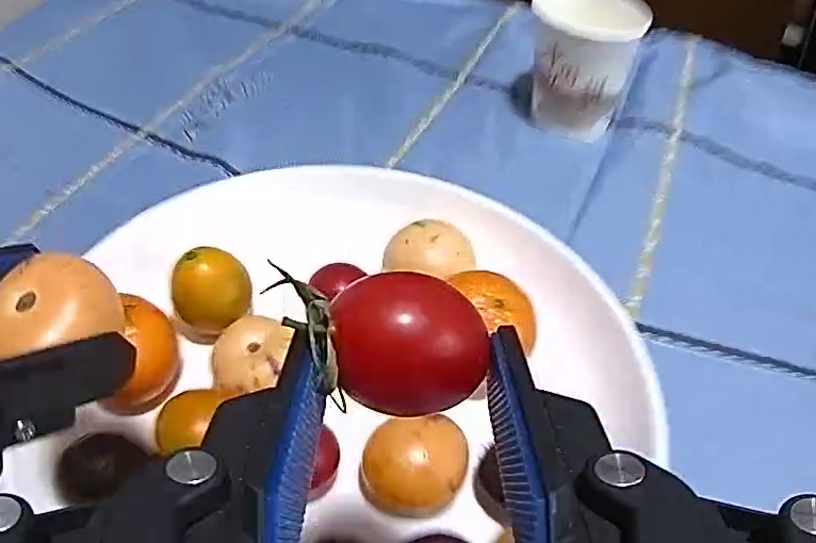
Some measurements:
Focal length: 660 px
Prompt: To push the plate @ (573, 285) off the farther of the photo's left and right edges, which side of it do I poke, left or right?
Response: right

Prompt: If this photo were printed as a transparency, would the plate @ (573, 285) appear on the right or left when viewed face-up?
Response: right

